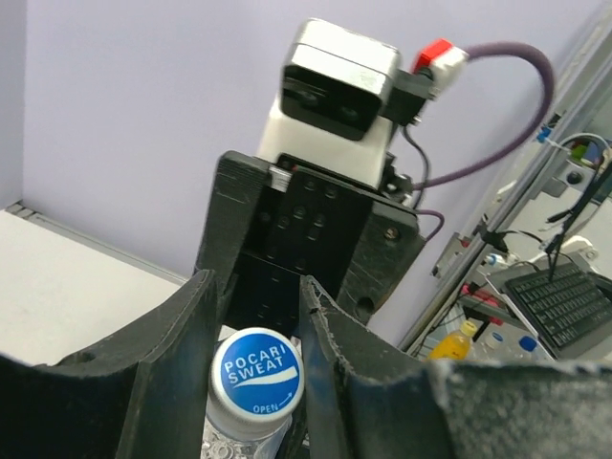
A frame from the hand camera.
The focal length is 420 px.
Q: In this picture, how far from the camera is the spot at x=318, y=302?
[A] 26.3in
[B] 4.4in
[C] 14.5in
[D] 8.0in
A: [B] 4.4in
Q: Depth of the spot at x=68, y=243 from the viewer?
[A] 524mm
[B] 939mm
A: [B] 939mm
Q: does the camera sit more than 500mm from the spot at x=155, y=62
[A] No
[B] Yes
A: [B] Yes
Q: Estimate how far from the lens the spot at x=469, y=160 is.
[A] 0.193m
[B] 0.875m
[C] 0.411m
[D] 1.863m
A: [B] 0.875m
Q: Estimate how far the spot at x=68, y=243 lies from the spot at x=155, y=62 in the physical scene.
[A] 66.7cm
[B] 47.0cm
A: [B] 47.0cm
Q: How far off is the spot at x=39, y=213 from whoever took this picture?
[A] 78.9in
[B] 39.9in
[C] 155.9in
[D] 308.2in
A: [B] 39.9in
